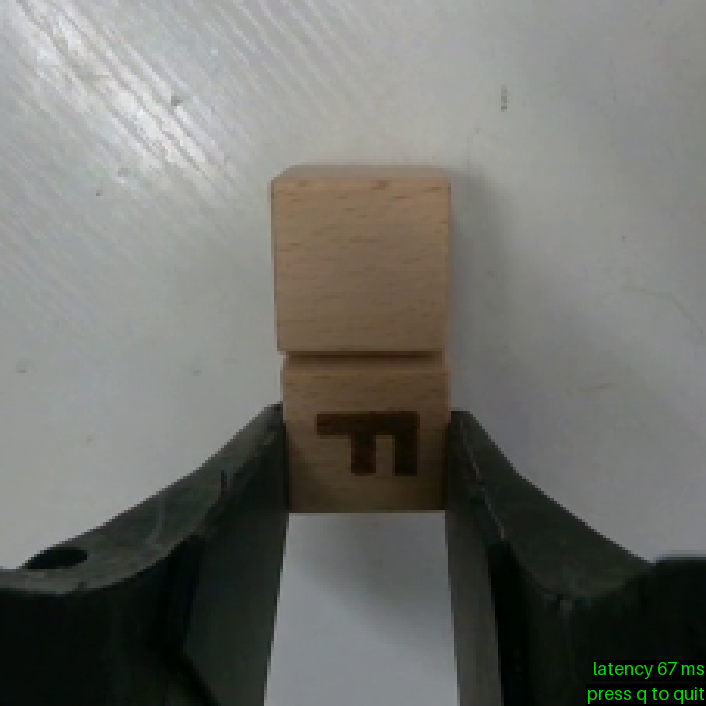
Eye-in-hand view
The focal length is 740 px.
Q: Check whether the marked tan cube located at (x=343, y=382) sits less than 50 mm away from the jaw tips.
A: Yes.
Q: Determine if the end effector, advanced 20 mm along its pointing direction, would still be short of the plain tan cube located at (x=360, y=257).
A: No.
